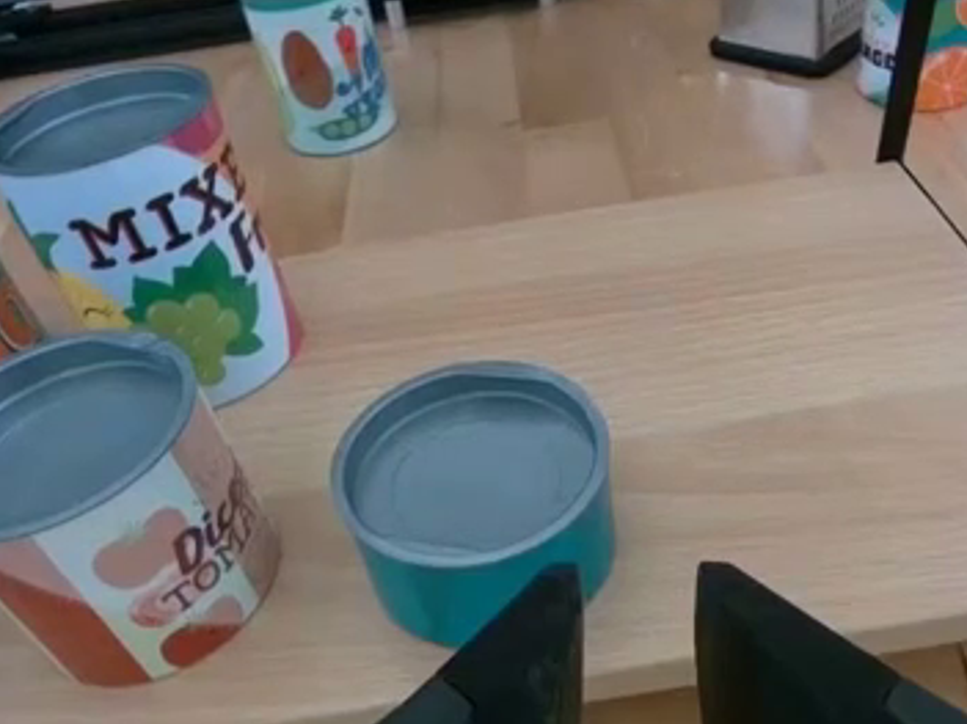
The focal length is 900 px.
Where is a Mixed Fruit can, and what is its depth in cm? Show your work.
Location: (147, 227)
Edges: (55, 275), (252, 205)
Size in pixels = sqrt((252 - 55)**2 + (275 - 205)**2) = 209 px
Real size ~ 5.6 cm
Depth = focal length * real size / size in pixels = 900 * 5.6 / 209 = 24.1 cm
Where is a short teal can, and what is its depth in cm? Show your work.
Location: (475, 488)
Edges: (357, 542), (609, 446)
Size in pixels = sqrt((609 - 357)**2 + (542 - 446)**2) = 270 px
Real size ~ 6.0 cm
Depth = focal length * real size / size in pixels = 900 * 6.0 / 270 = 20.0 cm
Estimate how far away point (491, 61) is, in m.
0.562
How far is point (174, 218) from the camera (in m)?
0.238
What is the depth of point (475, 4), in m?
0.629
